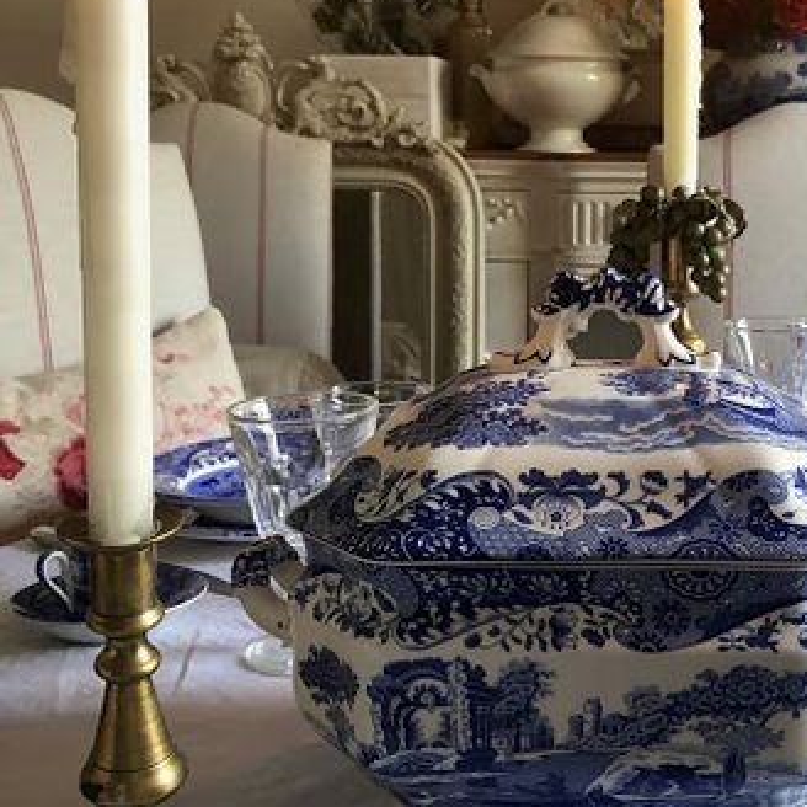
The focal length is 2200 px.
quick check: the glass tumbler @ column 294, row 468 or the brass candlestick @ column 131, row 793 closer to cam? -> the brass candlestick
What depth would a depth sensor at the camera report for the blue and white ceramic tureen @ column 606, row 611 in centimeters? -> about 86.9 cm
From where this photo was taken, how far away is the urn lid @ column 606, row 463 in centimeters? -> about 89.4 cm
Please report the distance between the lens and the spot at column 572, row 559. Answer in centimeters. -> about 86.0 cm
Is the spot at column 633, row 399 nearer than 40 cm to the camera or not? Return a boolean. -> false
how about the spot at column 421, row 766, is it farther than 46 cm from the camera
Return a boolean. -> true
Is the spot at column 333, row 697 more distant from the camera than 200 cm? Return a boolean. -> false
